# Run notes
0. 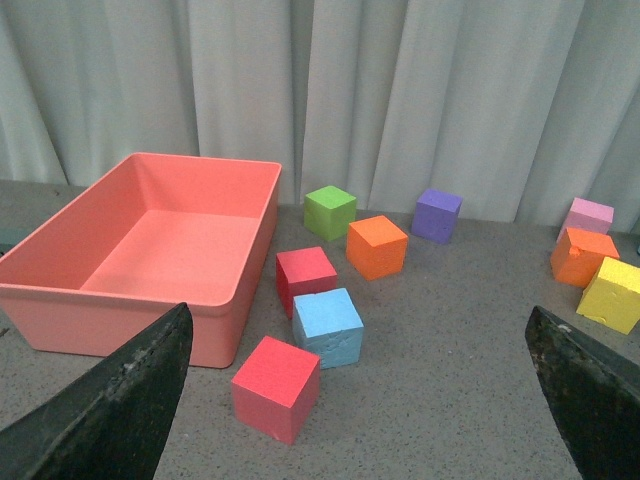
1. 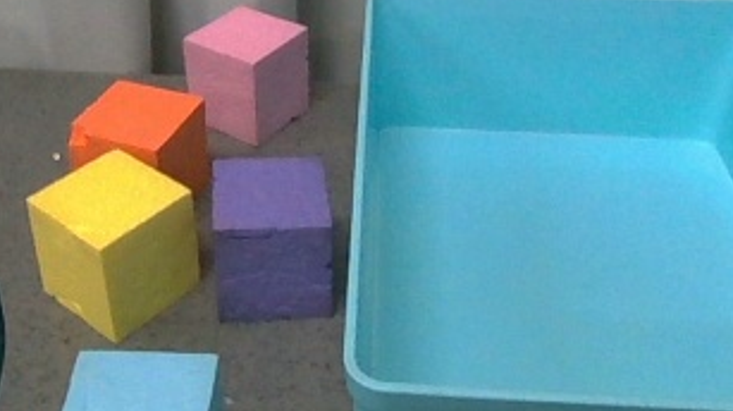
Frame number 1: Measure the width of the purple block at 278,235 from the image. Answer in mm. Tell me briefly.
Somewhere near 58 mm.

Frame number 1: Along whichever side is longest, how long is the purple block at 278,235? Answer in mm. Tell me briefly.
About 82 mm.

